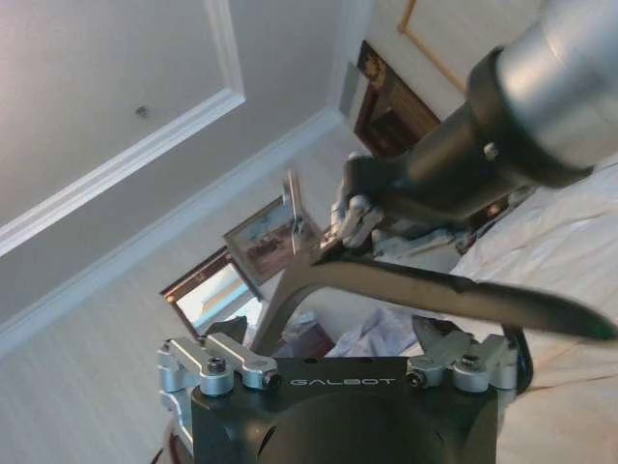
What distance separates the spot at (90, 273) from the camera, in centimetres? About 339.2 cm
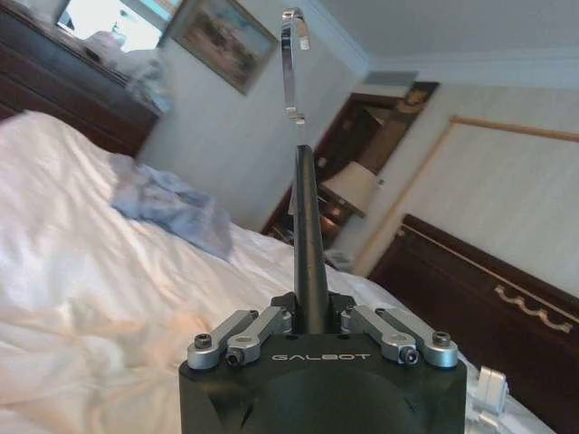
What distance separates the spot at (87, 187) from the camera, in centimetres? About 94.7 cm
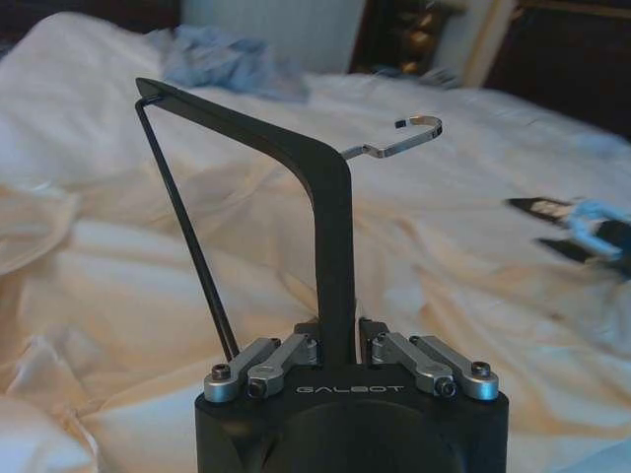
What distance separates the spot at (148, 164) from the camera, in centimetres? About 50.8 cm
